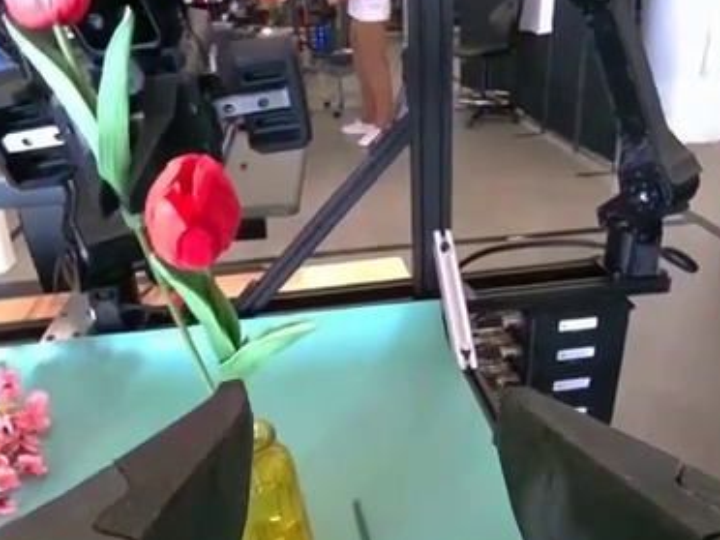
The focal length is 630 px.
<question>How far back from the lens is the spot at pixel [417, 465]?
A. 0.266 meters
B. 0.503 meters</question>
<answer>B. 0.503 meters</answer>
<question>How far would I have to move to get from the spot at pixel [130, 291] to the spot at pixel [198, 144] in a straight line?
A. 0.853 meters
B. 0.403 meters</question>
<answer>B. 0.403 meters</answer>
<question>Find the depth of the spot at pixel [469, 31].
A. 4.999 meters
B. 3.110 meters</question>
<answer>A. 4.999 meters</answer>
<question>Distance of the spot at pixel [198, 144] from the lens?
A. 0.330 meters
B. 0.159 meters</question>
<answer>A. 0.330 meters</answer>
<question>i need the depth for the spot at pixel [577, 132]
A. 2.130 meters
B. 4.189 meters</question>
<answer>B. 4.189 meters</answer>
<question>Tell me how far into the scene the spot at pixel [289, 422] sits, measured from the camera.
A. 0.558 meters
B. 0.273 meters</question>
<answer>A. 0.558 meters</answer>
